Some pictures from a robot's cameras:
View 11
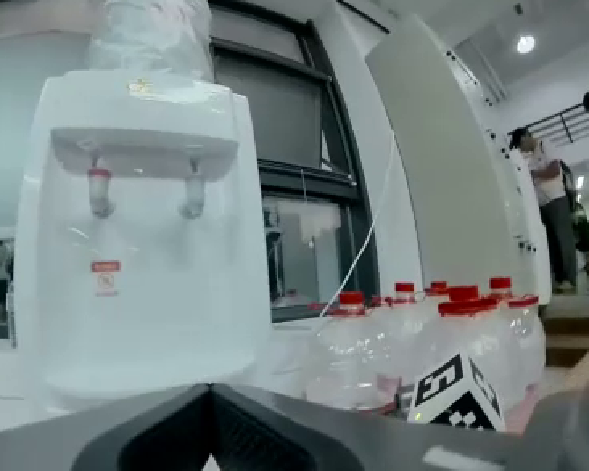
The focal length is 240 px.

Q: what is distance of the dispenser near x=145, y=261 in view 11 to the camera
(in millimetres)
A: 247 mm
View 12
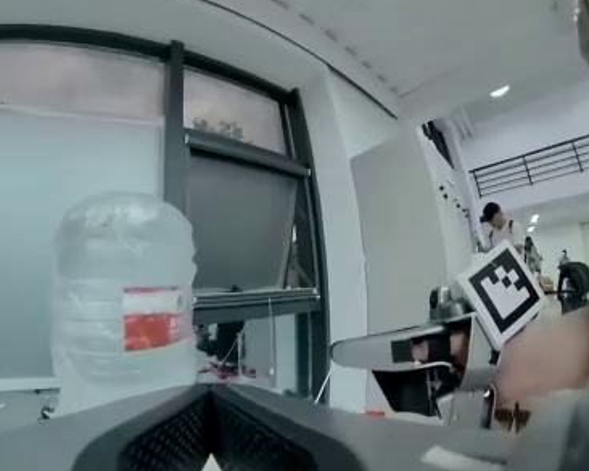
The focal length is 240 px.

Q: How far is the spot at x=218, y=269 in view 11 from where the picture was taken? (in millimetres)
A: 296 mm
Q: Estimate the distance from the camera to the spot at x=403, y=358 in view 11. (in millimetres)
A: 551 mm
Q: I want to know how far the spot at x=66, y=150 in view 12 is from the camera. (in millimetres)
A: 713 mm
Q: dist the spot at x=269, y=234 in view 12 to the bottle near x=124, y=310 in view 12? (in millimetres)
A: 1166 mm
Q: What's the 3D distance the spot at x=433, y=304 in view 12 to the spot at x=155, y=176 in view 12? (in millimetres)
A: 1114 mm
